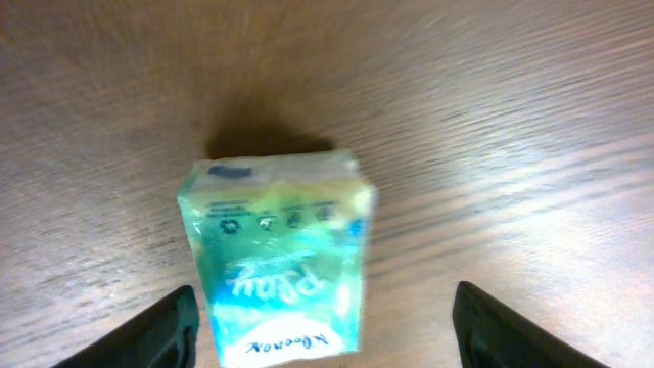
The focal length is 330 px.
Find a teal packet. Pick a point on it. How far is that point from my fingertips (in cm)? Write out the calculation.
Where the fingertips would meet: pixel (324, 302), depth ≈ 9.5 cm
Teal packet: pixel (278, 209), depth ≈ 8.6 cm
Forward = object depth - fingertip depth = 8.6 - 9.5 = -0.9 cm
Right of the fingertips ≈ -1.2 cm
Down from the fingertips ≈ -2.7 cm
Straight-line distance = √(forward² + right² + down²) = √((-0.9)² + (-1.2)² + (-2.7)²) = 3.1 cm
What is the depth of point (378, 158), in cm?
11.9
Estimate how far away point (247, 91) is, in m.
0.10
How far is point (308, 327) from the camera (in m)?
0.11
